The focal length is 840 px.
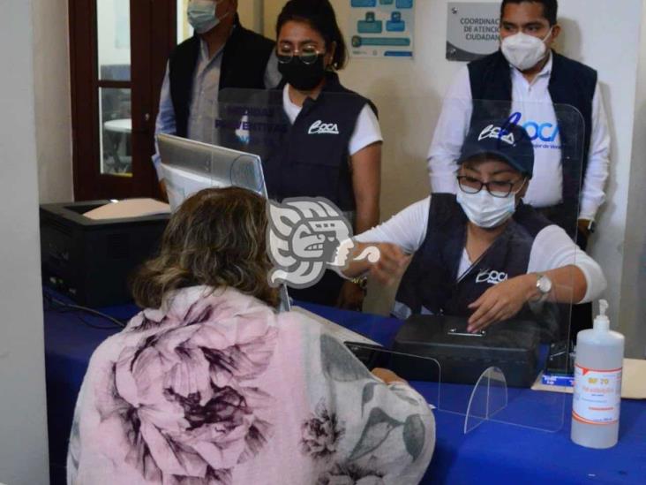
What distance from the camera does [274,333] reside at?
4.13 feet

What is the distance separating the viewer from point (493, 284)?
163 centimetres

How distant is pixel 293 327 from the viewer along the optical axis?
1269 millimetres

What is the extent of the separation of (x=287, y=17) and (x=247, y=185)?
108cm

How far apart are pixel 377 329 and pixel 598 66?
1684 mm

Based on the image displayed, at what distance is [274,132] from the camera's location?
6.48ft

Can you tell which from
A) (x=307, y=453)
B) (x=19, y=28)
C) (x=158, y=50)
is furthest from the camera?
(x=158, y=50)

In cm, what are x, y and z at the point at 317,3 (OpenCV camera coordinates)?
(-2, -73, 258)

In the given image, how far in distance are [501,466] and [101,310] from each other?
1.20 m

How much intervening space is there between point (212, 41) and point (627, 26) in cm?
155

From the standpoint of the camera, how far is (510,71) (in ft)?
9.68

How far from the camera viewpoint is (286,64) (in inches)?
93.9

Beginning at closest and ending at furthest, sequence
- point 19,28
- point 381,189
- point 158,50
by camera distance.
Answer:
point 19,28 → point 381,189 → point 158,50

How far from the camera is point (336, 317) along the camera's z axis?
79.0 inches

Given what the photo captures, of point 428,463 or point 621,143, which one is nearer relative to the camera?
point 428,463

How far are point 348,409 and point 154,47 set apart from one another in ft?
11.1

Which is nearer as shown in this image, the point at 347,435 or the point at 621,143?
the point at 347,435

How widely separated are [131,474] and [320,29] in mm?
1626

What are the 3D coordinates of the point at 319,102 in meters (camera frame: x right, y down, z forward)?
(-0.01, -0.33, 1.98)

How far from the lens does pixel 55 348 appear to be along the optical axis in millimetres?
1855

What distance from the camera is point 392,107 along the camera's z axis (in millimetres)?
3416

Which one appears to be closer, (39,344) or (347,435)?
(347,435)

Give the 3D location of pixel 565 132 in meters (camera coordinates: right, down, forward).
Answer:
(0.44, -0.20, 1.50)
